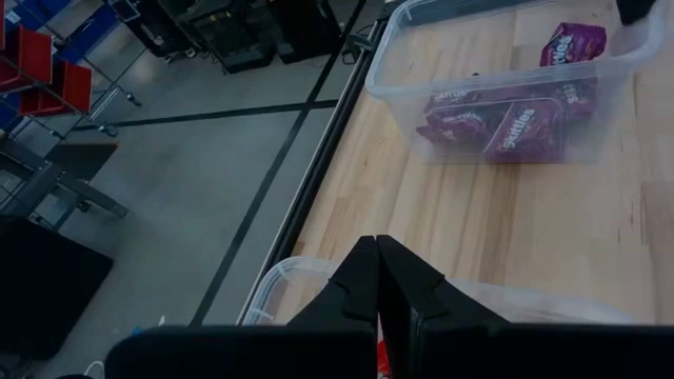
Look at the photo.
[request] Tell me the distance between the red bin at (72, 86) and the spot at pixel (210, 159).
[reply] That's roughly 1.669m.
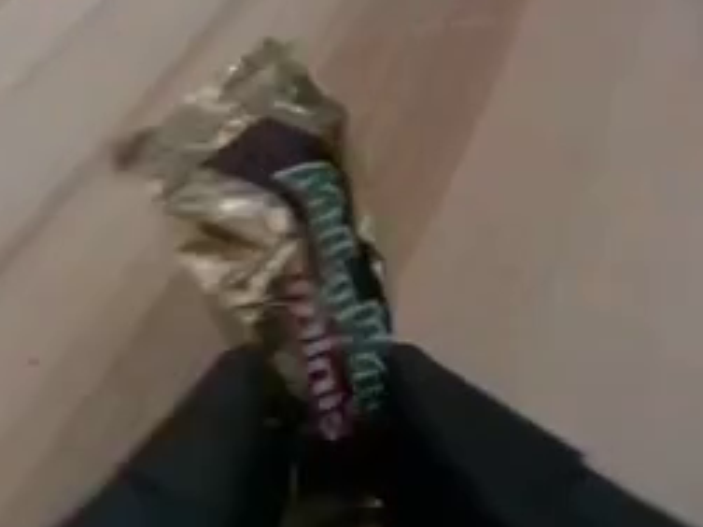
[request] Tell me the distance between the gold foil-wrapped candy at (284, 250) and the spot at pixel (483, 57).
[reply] That's roughly 0.063m.
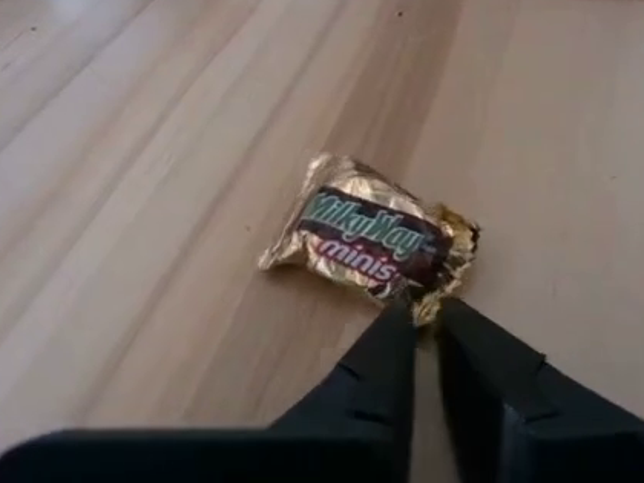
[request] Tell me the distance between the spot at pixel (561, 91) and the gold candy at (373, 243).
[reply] That's roughly 0.080m.
